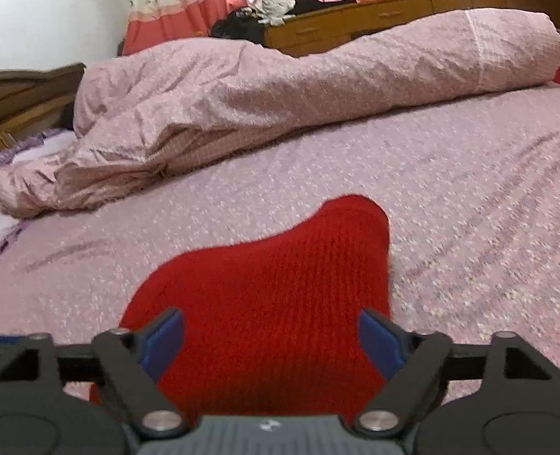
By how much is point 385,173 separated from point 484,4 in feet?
6.920

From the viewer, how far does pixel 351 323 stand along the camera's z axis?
21.4 cm

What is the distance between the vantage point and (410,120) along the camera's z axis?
69.8cm

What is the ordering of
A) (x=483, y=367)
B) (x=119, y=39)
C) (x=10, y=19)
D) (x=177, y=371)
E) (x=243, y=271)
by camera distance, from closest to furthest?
(x=483, y=367) < (x=177, y=371) < (x=243, y=271) < (x=10, y=19) < (x=119, y=39)

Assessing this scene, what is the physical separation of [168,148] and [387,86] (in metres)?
0.492

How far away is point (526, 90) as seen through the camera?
0.681 m

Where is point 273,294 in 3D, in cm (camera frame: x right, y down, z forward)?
(-0.4, 4.4, 24.4)

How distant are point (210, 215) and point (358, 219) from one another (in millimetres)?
337

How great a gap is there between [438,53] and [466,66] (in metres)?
0.069

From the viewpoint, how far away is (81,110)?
130.0 centimetres

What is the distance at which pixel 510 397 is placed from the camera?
2.19 inches

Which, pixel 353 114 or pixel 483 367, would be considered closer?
pixel 483 367

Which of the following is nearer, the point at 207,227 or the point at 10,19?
the point at 207,227

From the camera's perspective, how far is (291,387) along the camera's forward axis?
18.5 centimetres

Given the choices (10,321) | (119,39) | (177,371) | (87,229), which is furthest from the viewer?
(119,39)

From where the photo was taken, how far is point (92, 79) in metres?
1.310

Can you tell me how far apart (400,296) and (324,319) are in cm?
12.8

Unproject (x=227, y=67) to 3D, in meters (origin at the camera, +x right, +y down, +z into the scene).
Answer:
(-0.188, -0.576, 1.239)

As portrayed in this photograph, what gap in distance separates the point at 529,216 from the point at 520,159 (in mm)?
151

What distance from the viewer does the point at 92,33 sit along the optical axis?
2.118 meters

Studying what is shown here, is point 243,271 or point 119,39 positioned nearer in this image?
point 243,271

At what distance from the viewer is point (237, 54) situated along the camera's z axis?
4.357 feet

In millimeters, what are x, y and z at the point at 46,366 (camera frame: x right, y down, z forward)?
(-52, 31, 67)
